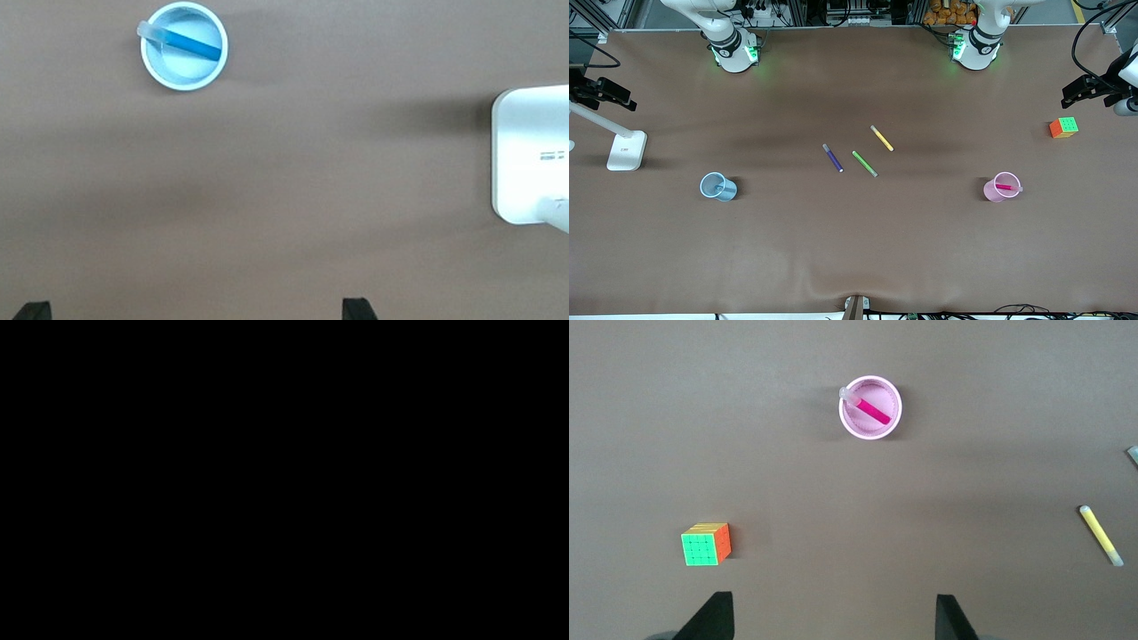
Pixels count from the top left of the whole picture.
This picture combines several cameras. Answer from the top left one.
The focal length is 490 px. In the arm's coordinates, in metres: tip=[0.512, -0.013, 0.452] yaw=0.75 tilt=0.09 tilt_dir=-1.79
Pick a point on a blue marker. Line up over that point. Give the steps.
Blue marker: pixel (190, 46)
Going straight down, the gripper lands at: (246, 115)
Error right in the image ≈ -0.059 m
Error up in the image ≈ 0.085 m
Image right, in the arm's axes = (cos(yaw), sin(yaw)) = (cos(0.75), sin(0.75)) = (0.732, 0.682)
Image up, in the arm's axes = (-sin(yaw), cos(yaw)) = (-0.682, 0.732)
Move = error right * image right + error up * image up = -0.059 * (0.732, 0.682) + 0.085 * (-0.682, 0.732) = (-0.101, 0.022) m
Goal = tip + move = (0.512, -0.013) + (-0.101, 0.022) = (0.411, 0.009) m
Distance to move = sqrt((-0.101)^2 + 0.022^2) = 0.103 m
Lined up before the move (within 0.02 m)? 0.103 >= 0.02, so no
